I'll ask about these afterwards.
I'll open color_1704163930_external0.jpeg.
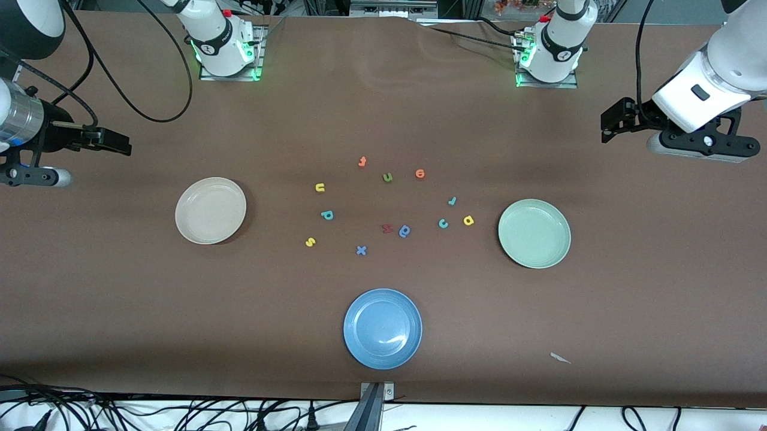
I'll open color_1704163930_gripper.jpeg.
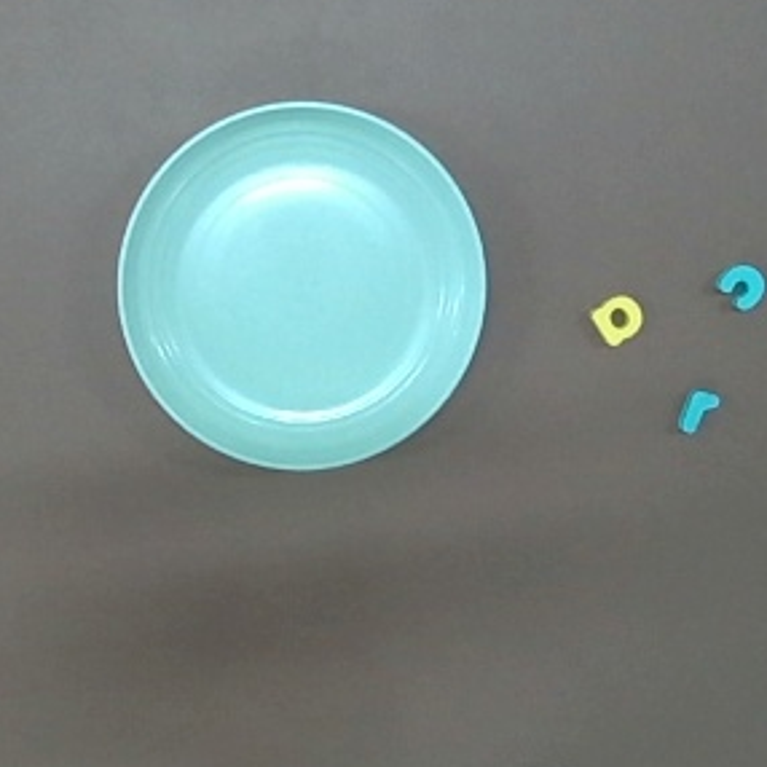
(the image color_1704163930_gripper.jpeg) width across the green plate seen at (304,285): 19.8 cm
